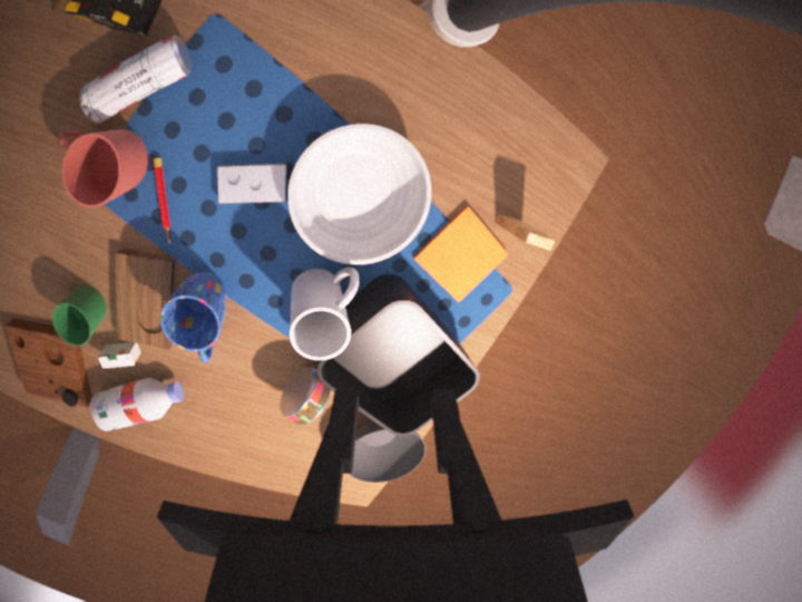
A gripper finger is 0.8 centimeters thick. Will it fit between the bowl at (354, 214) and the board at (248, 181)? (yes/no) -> yes
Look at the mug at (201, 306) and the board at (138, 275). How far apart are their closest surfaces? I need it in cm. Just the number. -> 1.3
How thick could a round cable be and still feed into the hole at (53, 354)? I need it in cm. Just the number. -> 4.4
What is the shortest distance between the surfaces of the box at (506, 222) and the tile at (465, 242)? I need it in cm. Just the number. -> 1.6
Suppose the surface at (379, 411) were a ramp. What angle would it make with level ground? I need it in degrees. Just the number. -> 90
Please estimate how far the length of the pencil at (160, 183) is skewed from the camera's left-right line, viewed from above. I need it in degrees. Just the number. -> 88
